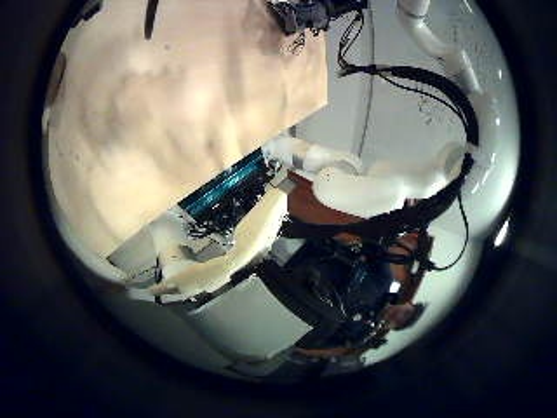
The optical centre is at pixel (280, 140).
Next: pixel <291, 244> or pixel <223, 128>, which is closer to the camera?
Pixel <223, 128>
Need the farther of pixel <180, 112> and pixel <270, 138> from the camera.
Pixel <270, 138>
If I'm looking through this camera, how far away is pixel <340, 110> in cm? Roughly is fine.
Approximately 111 centimetres
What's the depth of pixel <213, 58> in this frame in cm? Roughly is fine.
Approximately 22 centimetres
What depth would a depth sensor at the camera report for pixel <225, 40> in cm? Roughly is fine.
Approximately 22 centimetres
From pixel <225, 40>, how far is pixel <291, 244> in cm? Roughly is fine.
Approximately 88 centimetres
